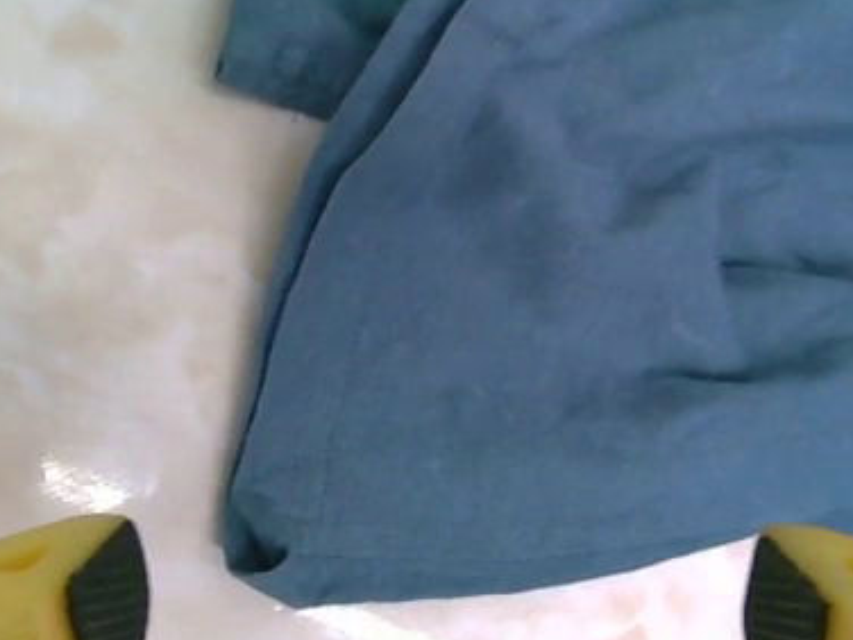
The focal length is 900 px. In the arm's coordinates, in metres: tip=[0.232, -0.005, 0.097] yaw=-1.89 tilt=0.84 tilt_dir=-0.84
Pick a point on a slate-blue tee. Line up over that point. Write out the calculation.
Slate-blue tee: pixel (636, 209)
Where the gripper would land: (219, 517)
Error right in the picture: about 0.095 m
Error up in the picture: about 0.070 m
Picture right, in the arm's axes = (cos(yaw), sin(yaw)) = (cos(-1.89), sin(-1.89)) = (-0.314, -0.949)
Picture up, in the arm's axes = (-sin(yaw), cos(yaw)) = (0.949, -0.314)
Move = error right * picture right + error up * picture up = 0.095 * (-0.314, -0.949) + 0.070 * (0.949, -0.314) = (0.037, -0.112) m
Goal = tip + move = (0.232, -0.005) + (0.037, -0.112) = (0.269, -0.117) m
Distance to move = sqrt(0.037^2 + (-0.112)^2) = 0.118 m
Already lined up (within 0.02 m)? 0.118 >= 0.02, so no
